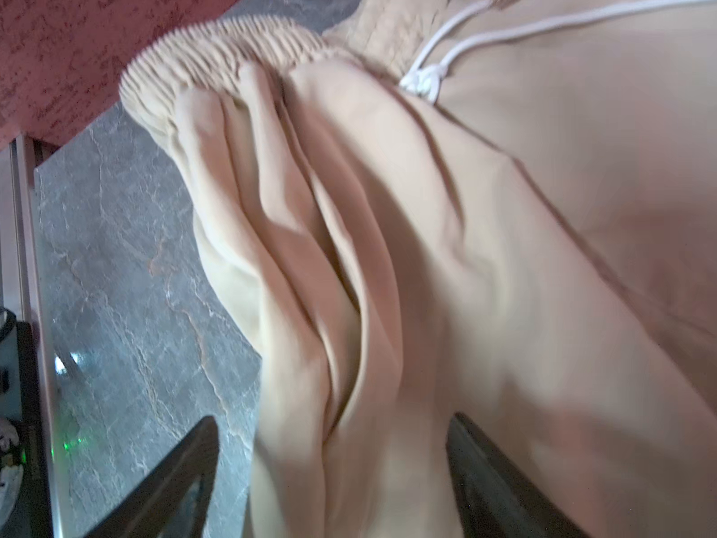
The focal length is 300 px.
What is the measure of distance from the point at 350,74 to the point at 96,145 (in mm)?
277

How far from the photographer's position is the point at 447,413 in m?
0.136

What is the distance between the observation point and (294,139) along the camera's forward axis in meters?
0.119

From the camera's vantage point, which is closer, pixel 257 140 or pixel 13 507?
pixel 257 140

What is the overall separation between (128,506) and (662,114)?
22.0 centimetres

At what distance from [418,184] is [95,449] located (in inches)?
9.90

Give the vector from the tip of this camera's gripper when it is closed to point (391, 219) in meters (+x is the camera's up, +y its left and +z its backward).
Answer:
(0.070, -0.025, -0.045)

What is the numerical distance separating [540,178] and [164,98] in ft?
0.520

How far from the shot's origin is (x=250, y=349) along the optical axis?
0.587ft

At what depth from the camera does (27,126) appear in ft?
0.960

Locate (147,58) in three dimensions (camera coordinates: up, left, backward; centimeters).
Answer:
(7.7, 8.3, -10.8)

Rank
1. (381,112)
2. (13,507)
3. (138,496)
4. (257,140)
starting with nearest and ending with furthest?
(138,496) < (257,140) < (381,112) < (13,507)

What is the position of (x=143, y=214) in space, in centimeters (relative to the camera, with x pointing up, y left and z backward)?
(4.1, 17.3, -22.5)

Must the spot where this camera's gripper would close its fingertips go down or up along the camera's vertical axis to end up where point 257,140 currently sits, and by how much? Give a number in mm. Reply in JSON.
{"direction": "up", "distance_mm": 91}

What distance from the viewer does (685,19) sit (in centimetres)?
14.8

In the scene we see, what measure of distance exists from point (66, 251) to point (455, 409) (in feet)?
1.038

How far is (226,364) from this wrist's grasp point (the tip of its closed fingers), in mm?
111

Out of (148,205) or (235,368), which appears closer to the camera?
(235,368)

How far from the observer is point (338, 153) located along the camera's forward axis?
0.132 m

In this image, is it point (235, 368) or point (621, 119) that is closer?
point (621, 119)

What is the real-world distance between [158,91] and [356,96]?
0.080m

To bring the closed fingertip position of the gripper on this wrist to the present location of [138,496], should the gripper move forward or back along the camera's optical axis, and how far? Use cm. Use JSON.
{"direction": "back", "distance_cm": 3.4}

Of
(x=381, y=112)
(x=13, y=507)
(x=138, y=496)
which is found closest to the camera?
(x=138, y=496)

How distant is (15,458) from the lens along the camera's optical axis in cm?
17.8

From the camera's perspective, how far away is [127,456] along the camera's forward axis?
17.8cm

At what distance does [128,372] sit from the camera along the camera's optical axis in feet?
0.632

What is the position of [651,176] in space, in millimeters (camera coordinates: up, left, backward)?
(36, -119, -135)
